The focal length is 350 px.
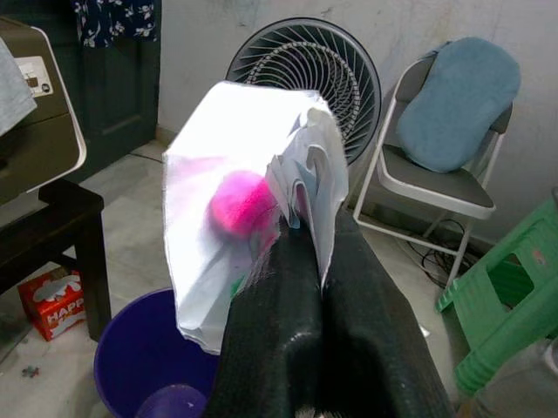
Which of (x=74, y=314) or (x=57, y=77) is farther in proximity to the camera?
(x=74, y=314)

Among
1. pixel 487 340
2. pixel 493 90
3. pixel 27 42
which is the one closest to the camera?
pixel 27 42

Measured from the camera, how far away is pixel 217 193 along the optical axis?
0.377ft

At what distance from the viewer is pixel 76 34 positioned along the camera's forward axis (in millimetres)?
1080

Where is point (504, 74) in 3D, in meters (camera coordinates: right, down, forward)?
(0.724, -0.420, 1.130)

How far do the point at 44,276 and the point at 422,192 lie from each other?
3.411 feet

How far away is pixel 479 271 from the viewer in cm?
105.0

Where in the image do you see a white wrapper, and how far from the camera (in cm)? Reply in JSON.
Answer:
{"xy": [197, 231], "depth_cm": 11.3}

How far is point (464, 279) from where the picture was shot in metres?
1.098

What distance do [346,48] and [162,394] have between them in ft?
2.629

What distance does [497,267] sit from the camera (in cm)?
103.2

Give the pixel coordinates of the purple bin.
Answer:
(148, 365)

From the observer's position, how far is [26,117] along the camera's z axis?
466 millimetres

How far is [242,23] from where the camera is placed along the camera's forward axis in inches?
53.29

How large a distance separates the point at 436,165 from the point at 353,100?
750 mm

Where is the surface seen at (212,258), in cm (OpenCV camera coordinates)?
(-2.1, 1.7, 11.2)

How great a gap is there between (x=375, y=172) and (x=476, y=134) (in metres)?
0.389

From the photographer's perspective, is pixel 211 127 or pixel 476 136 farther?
pixel 476 136

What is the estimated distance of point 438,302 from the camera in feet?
3.865
